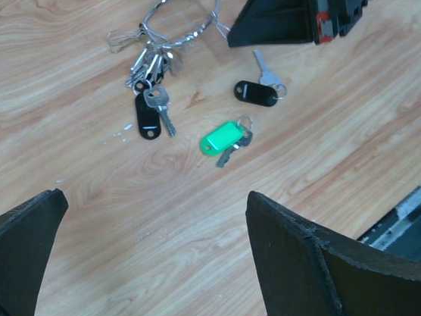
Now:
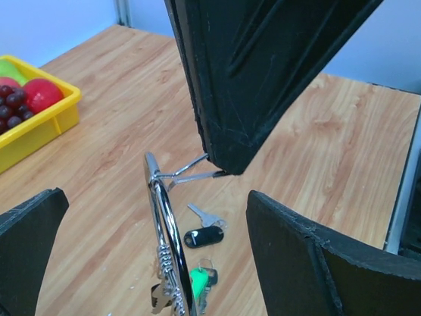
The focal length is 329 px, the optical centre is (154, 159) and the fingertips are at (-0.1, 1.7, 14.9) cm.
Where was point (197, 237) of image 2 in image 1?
[248, 91]
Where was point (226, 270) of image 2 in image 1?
[262, 137]
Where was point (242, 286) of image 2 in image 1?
[268, 160]
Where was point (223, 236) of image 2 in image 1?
[276, 103]
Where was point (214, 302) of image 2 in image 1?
[236, 162]
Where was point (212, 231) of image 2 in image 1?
[267, 92]
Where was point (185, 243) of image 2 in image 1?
[233, 92]
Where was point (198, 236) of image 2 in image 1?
[249, 91]
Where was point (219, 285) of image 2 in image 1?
[248, 148]
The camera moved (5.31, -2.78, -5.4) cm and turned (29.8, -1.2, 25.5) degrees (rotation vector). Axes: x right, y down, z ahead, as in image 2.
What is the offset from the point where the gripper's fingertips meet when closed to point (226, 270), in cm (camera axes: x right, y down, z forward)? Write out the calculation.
In image 1: (262, 137)
Lens distortion: small
With the camera's turn undone = (262, 137) rotated by (-29.8, 1.2, -25.5) degrees = (295, 260)
Shift in x = 295 − 226 = 69 px
Pixels from centre = 295 − 154 = 141 px
Depth = (focal length × move right − pixels from centre × move ahead) ÷ shift = (329 × 5.31 − 141 × (-5.4)) ÷ 69 = (1746.99 − (-761.4)) ÷ 69 = 2508.39 ÷ 69 = 36.4 cm
Right of the camera = (x − centre x) × depth ÷ focal length = (226 − 154) × 36.4 ÷ 329 = 8.0 cm
Down from the camera = (y − centre y) × depth ÷ focal length = (270 − 159) × 36.4 ÷ 329 = 12.3 cm
Offset = (right, down, depth) − fingertips = (8.0, 12.3, 36.4) − (-0.1, 1.7, 14.9) = (8.1, 10.6, 21.5) cm
If I closed now, would that point be between the fingertips? no
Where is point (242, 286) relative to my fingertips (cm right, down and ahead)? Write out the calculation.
In image 1: (268, 160)
Lens distortion: small
With the camera's turn undone = (268, 160) rotated by (-29.8, 1.2, -25.5) degrees = (317, 281)
Shift in x = 317 − 242 = 75 px
Pixels from centre = 317 − 154 = 163 px
Depth = (focal length × move right − pixels from centre × move ahead) ÷ shift = (329 × 5.31 − 163 × (-5.4)) ÷ 75 = (1746.99 − (-880.2)) ÷ 75 = 2627.19 ÷ 75 = 35.0 cm
Right of the camera ≈ 9.5 cm
Down from the camera ≈ 13.7 cm
Offset = (right, down, depth) − fingertips = (9.5, 13.7, 35.0) − (-0.1, 1.7, 14.9) = (9.6, 12.0, 20.1) cm
If I closed now, would that point be between the fingertips? no
